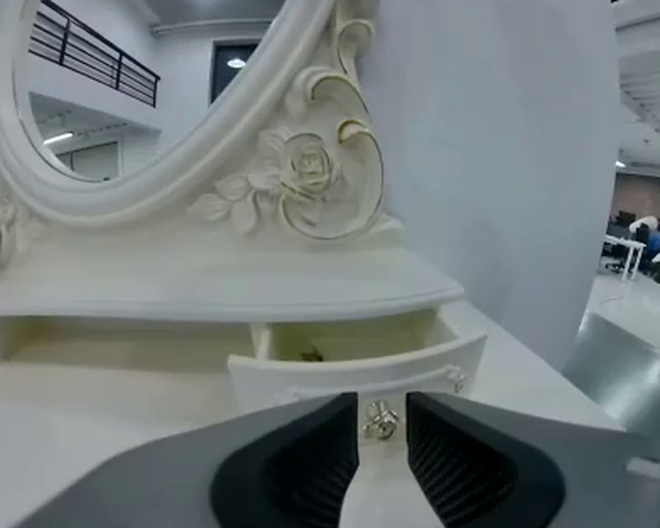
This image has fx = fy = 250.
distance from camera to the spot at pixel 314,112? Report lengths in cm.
26.0 cm

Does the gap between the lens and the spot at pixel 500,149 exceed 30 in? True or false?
False

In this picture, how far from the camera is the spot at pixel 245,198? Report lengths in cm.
28.5 cm

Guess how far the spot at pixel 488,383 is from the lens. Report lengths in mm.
205 mm

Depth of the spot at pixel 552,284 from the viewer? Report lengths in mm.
412 mm

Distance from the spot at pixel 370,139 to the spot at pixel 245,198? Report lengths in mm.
154 mm

